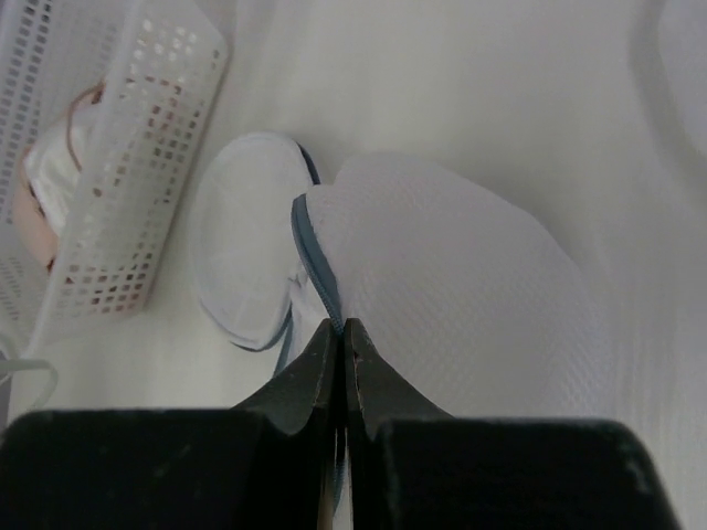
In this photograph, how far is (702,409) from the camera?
184mm

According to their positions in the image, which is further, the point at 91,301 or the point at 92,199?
the point at 91,301

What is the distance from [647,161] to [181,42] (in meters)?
0.348

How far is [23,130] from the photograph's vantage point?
0.483 metres

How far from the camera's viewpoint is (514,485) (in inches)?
1.20

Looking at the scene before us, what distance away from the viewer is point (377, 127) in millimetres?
292

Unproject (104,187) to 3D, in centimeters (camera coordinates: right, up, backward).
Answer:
(-19.9, 6.5, -34.2)

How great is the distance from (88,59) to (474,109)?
47.1 centimetres

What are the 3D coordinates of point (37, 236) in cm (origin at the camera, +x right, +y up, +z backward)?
(-30.6, 3.1, -41.4)

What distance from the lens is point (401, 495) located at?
0.030 meters

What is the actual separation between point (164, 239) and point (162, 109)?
119 millimetres

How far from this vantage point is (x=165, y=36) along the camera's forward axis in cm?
34.2

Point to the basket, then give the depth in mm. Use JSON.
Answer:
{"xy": [123, 133], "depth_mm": 341}

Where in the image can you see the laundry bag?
(443, 276)

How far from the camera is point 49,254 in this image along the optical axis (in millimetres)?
420

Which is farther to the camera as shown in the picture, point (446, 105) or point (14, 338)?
point (14, 338)

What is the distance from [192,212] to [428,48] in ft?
0.813

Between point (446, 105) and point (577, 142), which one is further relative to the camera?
point (446, 105)

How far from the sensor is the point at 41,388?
54.6cm
